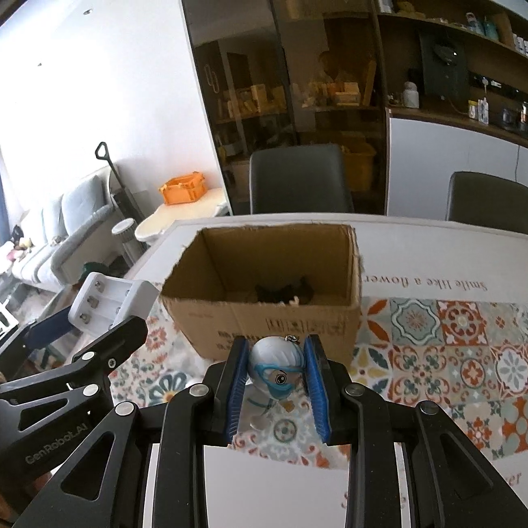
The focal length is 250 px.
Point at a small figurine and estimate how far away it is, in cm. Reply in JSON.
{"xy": [275, 364], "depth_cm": 10.1}
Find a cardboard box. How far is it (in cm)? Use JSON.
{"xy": [210, 288], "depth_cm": 40.7}
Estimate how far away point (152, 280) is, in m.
0.56
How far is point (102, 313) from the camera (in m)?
0.14
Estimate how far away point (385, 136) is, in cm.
88.7
